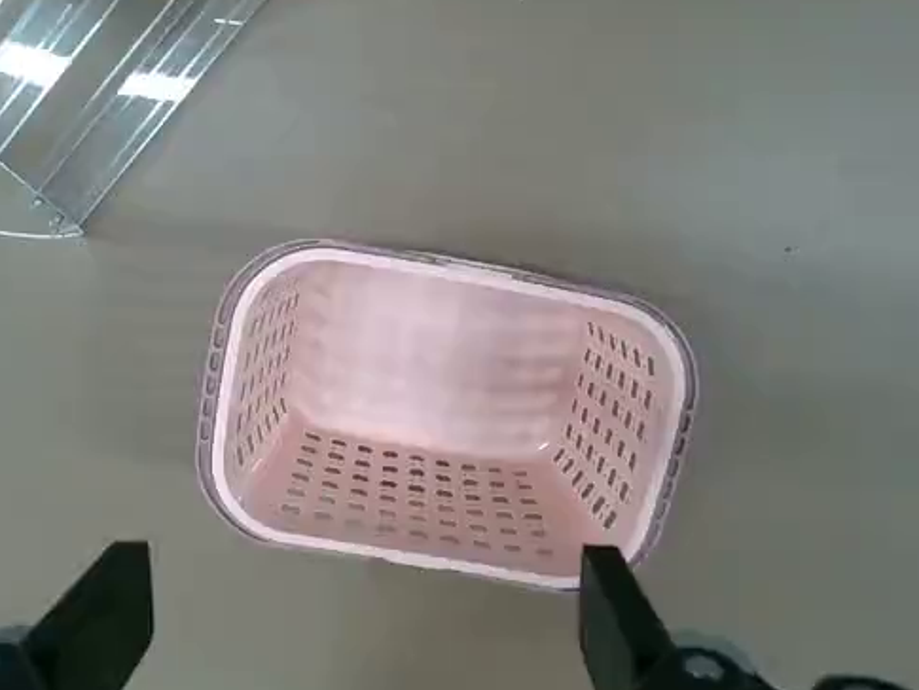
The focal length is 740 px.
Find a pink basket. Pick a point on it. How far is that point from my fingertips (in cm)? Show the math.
Where the fingertips would meet: at (369, 556), depth: about 15.6 cm
Pink basket: at (446, 410), depth: about 62.7 cm
Forward = object depth - fingertip depth = 62.7 - 15.6 = 47.1 cm
Right of the fingertips: about 4.0 cm
Down from the fingertips: about 2.8 cm
Distance = sqrt(forward^2 + right^2 + down^2) = sqrt(47.1^2 + 4.0^2 + 2.8^2) = 47.4 cm
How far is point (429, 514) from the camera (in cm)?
53.4
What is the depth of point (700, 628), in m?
0.680
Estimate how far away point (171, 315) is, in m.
0.614
